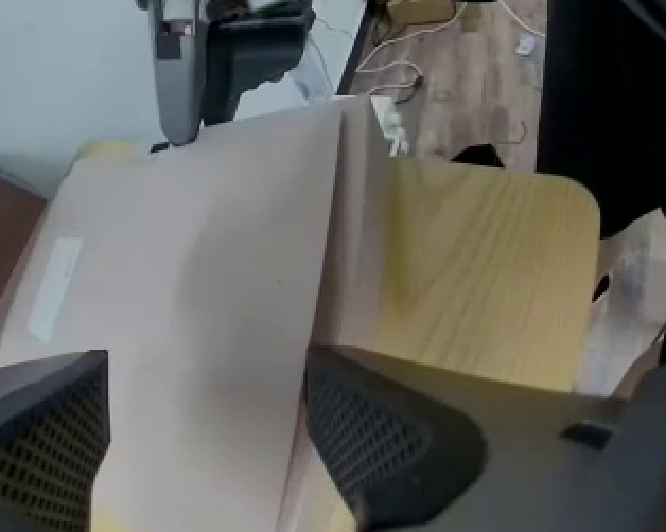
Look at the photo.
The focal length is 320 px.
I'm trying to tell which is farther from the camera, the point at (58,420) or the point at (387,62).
The point at (387,62).

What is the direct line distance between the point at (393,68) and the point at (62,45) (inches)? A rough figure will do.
52 inches.

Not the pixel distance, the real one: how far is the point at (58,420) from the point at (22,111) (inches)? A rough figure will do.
20 inches.

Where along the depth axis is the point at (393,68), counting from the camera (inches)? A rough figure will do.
51 inches.

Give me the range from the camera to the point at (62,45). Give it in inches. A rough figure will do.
12 inches.

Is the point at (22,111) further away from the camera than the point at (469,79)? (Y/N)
N.

